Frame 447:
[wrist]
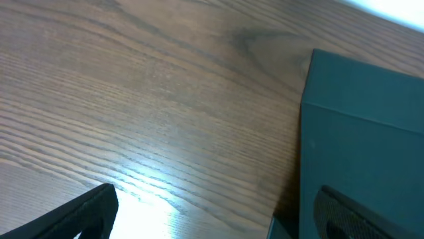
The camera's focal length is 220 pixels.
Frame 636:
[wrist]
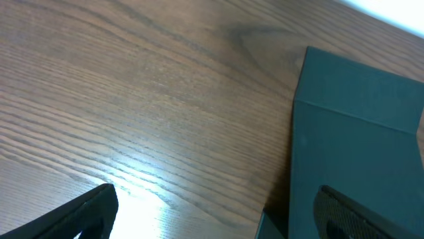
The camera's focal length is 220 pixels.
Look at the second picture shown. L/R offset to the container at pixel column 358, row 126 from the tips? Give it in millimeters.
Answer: right: 210 mm
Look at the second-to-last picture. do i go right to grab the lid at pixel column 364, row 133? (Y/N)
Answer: Y
